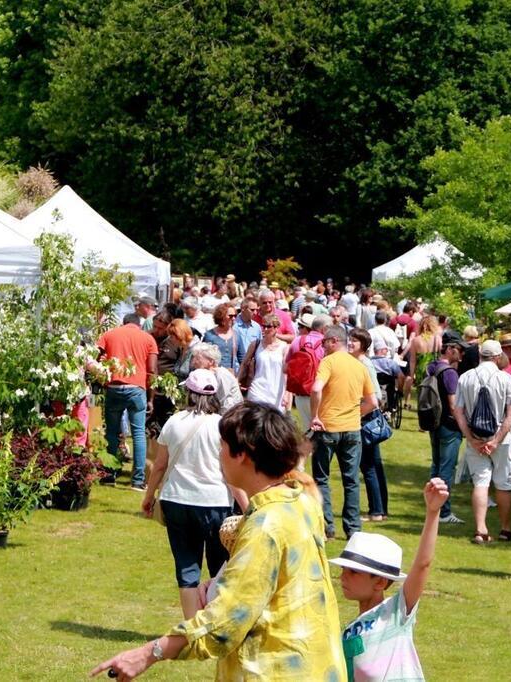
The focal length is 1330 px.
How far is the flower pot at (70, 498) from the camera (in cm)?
1224.2
